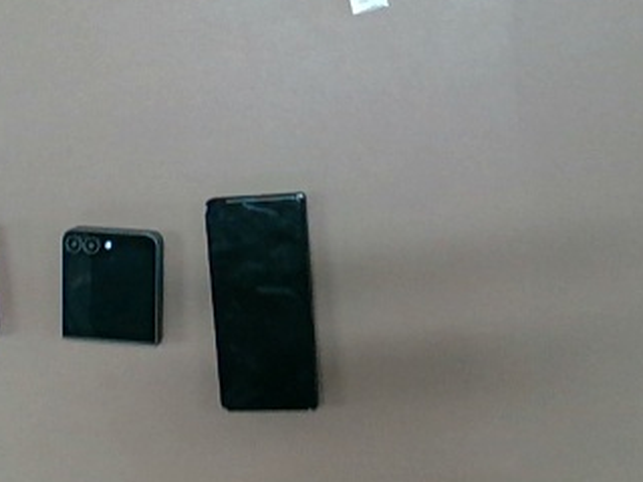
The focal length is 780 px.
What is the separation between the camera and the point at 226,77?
1.756 feet

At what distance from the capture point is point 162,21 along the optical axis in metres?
0.530

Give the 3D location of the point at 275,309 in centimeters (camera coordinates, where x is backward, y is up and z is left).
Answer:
(-55.4, -4.8, 3.4)

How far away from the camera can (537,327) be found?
21.82 inches

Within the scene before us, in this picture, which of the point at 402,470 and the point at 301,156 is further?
the point at 402,470

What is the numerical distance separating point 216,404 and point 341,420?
93mm

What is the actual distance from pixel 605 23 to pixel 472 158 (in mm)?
120

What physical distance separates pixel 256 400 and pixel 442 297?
0.500 ft

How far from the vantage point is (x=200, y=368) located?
574mm

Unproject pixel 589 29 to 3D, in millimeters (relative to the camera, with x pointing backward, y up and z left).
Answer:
(-518, 138, -173)

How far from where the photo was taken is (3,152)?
0.553 m

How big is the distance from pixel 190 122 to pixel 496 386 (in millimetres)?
286

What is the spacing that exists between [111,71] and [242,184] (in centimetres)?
12.1

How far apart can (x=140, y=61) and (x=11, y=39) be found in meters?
0.095

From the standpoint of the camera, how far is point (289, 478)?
1.919 ft

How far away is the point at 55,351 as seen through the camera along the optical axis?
578mm

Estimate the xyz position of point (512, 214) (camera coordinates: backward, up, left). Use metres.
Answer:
(-0.542, 0.018, -0.129)

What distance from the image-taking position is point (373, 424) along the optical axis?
0.574 meters

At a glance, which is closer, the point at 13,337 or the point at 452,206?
the point at 452,206

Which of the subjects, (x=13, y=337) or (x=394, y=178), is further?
(x=13, y=337)

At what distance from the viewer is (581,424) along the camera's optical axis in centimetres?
56.5
